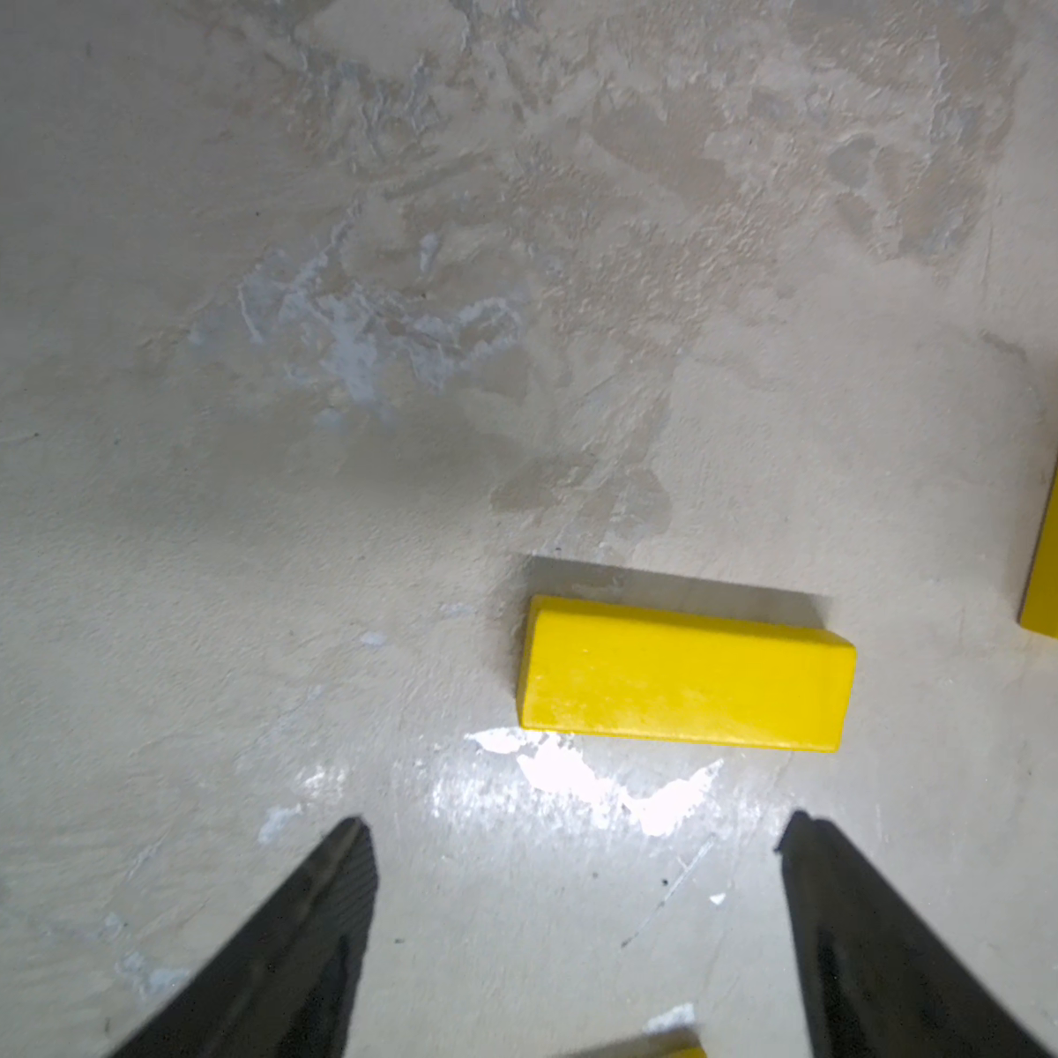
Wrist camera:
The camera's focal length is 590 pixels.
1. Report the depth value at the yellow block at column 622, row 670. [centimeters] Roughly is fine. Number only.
15
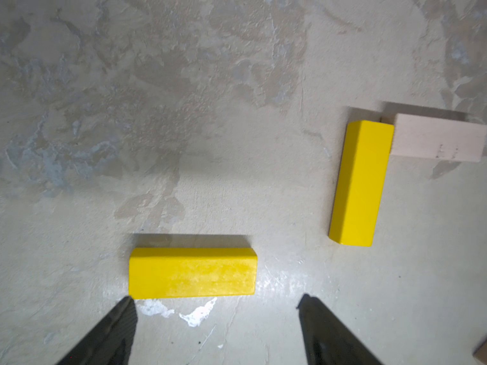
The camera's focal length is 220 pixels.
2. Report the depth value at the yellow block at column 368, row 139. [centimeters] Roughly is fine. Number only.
16
